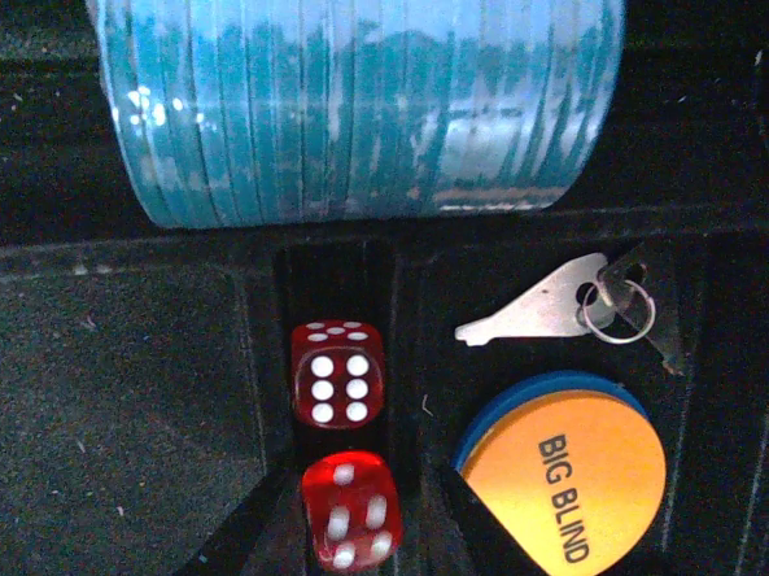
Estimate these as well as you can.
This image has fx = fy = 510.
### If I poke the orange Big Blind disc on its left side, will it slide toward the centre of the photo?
no

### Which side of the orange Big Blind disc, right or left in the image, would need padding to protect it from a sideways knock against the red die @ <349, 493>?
left

